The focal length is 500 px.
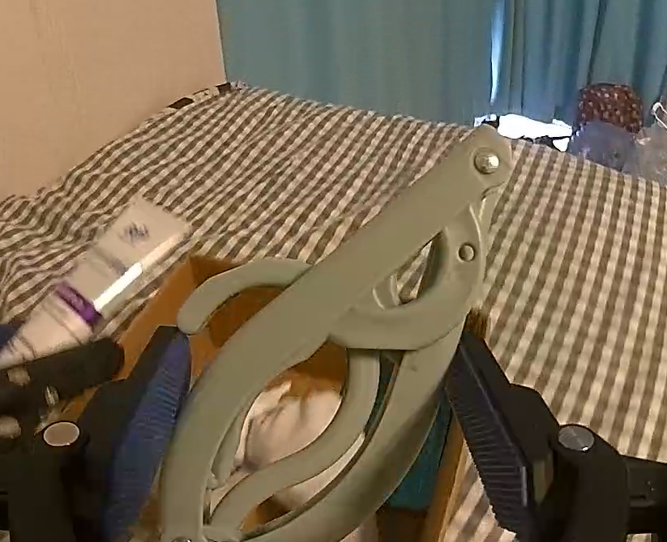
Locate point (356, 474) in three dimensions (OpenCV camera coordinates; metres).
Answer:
(0.006, 0.052, 0.121)

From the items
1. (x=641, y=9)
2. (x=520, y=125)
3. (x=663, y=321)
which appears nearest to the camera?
(x=663, y=321)

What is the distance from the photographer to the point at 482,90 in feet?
6.78

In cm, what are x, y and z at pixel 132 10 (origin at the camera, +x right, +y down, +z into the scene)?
(-30.1, -38.2, 62.9)

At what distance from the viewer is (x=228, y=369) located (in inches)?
4.78

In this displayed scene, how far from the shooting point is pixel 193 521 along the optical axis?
0.375 feet

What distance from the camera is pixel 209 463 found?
0.12 m

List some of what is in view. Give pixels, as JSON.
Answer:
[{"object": "large grey-green plastic clamp", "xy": [344, 352]}]

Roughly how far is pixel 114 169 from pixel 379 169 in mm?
353

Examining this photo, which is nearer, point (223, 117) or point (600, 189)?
point (600, 189)

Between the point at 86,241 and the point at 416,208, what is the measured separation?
0.52 meters

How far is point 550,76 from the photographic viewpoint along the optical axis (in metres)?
2.02

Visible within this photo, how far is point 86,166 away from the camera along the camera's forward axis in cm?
61.9

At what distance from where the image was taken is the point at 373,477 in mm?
121

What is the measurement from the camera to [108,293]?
18.0cm

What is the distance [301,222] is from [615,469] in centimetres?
49.0

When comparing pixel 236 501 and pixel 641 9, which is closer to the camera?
pixel 236 501

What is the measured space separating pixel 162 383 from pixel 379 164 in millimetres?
544
